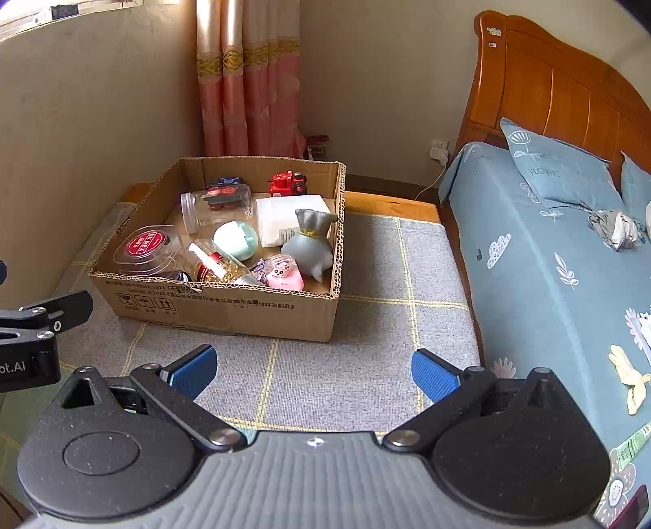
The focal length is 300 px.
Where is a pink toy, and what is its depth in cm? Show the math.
Location: (281, 270)
Opposite edges: (267, 281), (298, 269)
Apparent size = √((298 − 267)² + (281 − 269)²) = 33 px
Physical size ≈ 3.3 cm
Distance from the camera = focal length × physical size ÷ apparent size = 300 × 3.3 ÷ 33 = 30.0 cm
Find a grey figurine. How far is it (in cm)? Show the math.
Location: (308, 247)
Opposite edges: (301, 272), (323, 212)
Apparent size = √((323 − 301)² + (272 − 212)²) = 64 px
Physical size ≈ 6.7 cm
Distance from the camera = focal length × physical size ÷ apparent size = 300 × 6.7 ÷ 64 = 31.4 cm
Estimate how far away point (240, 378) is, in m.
0.28
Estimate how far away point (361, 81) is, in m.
1.10
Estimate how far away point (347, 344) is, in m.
0.31
